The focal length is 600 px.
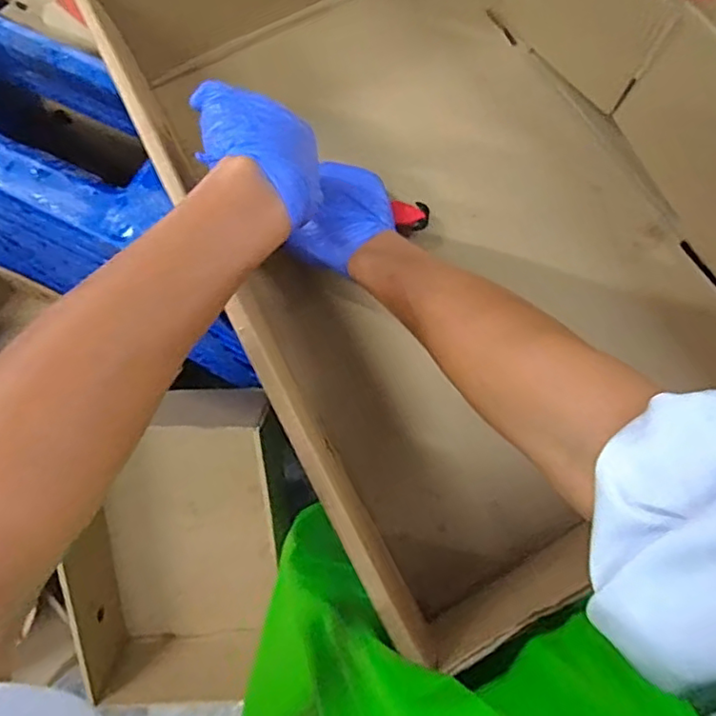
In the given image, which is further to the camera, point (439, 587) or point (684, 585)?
point (439, 587)

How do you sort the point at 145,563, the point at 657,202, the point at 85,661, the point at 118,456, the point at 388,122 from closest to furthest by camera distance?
the point at 118,456
the point at 657,202
the point at 388,122
the point at 85,661
the point at 145,563

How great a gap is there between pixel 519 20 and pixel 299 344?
15.87 inches

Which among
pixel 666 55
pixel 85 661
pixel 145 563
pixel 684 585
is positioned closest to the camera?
pixel 684 585

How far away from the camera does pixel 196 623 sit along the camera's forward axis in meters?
1.36

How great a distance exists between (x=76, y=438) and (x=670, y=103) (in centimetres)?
51.0

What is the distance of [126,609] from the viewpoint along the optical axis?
129.8cm

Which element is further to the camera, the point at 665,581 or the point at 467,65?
the point at 467,65

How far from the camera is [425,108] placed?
0.58 m

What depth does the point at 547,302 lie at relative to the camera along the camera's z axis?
524 mm

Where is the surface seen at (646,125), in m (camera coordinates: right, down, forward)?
(0.266, -0.215, 0.507)

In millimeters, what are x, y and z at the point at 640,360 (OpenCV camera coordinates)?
(243, -2, 505)

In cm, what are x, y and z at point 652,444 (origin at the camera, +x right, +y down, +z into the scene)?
(11.9, 3.2, 24.1)

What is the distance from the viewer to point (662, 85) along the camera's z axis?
472 mm

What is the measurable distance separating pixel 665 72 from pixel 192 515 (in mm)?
1142

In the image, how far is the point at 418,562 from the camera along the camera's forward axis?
476 mm

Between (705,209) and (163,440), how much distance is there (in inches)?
39.60

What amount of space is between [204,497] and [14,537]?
1092 millimetres

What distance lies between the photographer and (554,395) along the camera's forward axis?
30.5 centimetres

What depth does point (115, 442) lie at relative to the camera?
10.16 inches

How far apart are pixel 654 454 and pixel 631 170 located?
402mm

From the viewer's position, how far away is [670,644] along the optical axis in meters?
0.22

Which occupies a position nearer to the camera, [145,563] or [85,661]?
[85,661]
